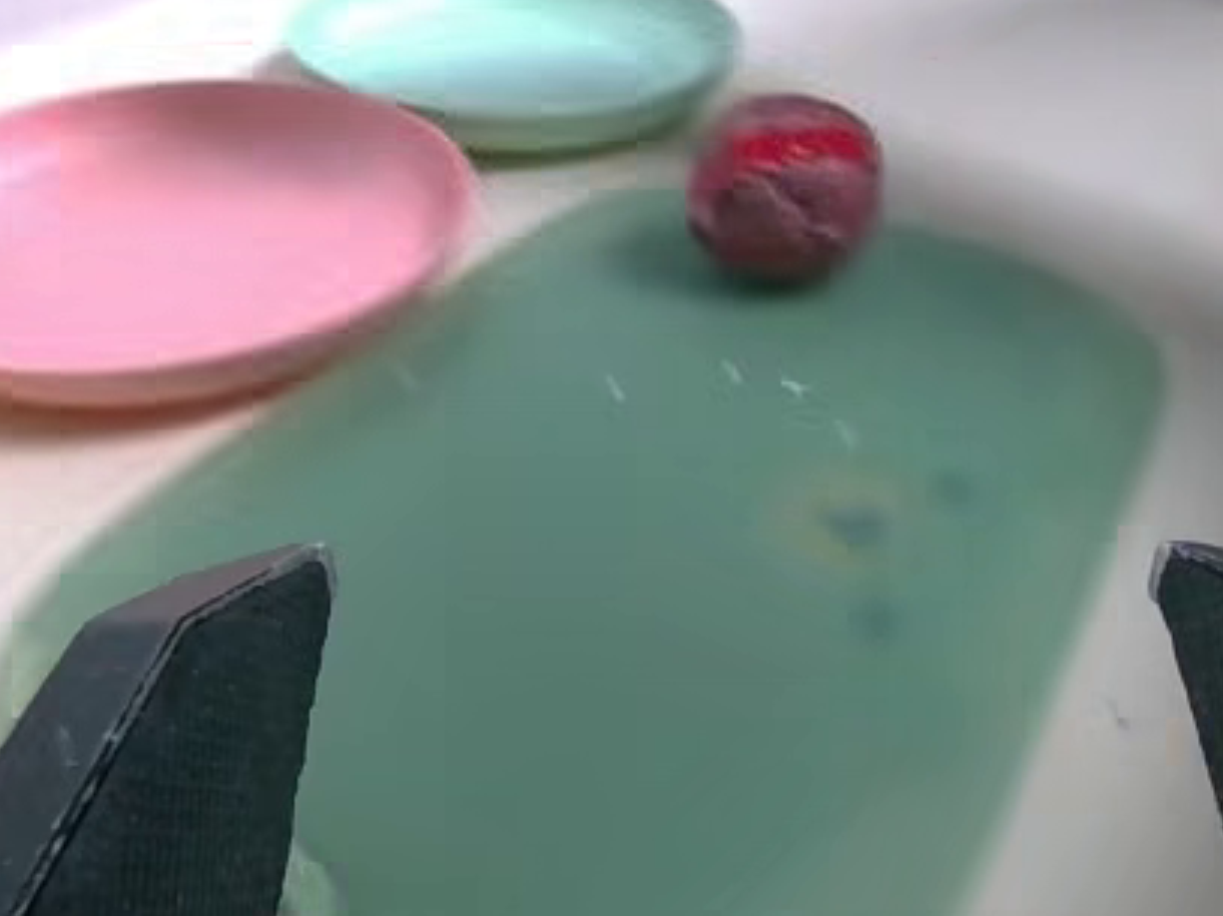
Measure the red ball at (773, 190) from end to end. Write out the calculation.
Real size ≈ 5.5 cm
Endpoints: (689, 190), (878, 190)
Size in pixels = 878 - 689 = 189 px
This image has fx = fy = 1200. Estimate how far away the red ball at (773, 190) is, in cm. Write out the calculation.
Distance = focal length × real size / size in pixels = 1200 × 5.5 / 189 = 34.9 cm
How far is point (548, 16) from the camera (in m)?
0.56
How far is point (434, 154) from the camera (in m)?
0.40
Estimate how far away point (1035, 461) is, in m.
0.31
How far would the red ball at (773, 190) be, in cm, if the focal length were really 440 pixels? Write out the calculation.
Distance = focal length × real size / size in pixels = 440 × 5.5 / 189 = 12.8 cm
